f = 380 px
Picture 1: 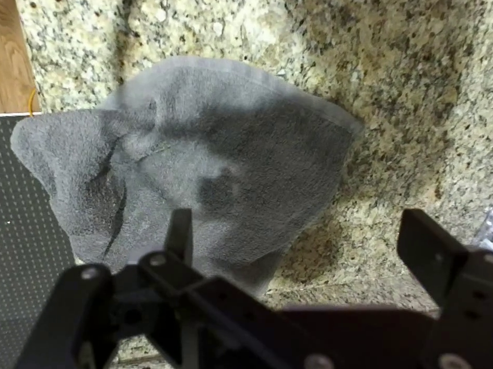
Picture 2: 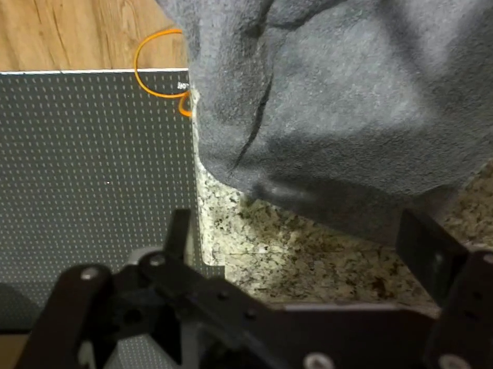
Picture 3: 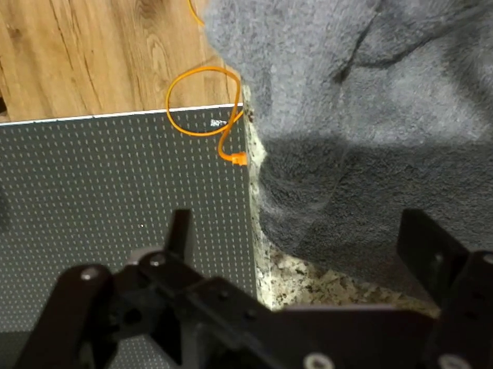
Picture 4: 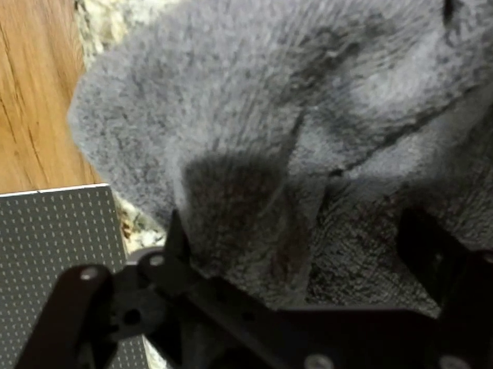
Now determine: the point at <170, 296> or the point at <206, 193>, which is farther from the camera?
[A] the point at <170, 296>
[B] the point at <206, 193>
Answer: [B] the point at <206, 193>
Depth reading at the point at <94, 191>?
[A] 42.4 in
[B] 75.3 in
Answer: [A] 42.4 in
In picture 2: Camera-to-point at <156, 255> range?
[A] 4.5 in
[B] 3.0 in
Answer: [A] 4.5 in
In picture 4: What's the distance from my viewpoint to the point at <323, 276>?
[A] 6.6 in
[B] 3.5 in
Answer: [A] 6.6 in
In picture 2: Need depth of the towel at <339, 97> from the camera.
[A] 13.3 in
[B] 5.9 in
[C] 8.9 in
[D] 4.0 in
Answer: [A] 13.3 in
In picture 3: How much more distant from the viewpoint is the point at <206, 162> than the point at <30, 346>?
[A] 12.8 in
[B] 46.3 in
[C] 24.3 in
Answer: [B] 46.3 in
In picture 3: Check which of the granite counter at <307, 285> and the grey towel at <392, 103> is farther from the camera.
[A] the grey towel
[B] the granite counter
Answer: [B] the granite counter
